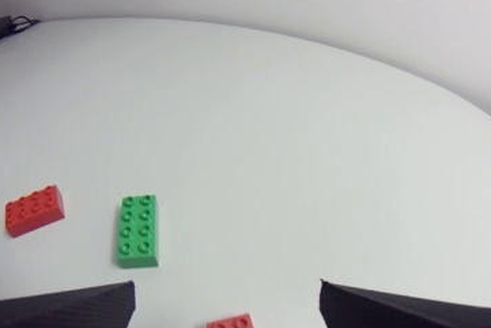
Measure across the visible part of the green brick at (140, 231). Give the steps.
Actual span ≈ 3.4 cm
Endpoints: (117, 231), (157, 231)
Span in pixels = 157 - 117 = 40 px
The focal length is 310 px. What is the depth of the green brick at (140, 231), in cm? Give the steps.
Depth = focal length * actual span / span in pixels = 310 * 3.4 / 40 = 26.4 cm
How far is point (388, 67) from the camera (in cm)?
53.2
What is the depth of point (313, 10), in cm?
52.9
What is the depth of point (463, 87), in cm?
51.1
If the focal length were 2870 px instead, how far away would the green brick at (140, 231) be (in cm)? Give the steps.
Depth = focal length * actual span / span in pixels = 2870 * 3.4 / 40 = 243.9 cm
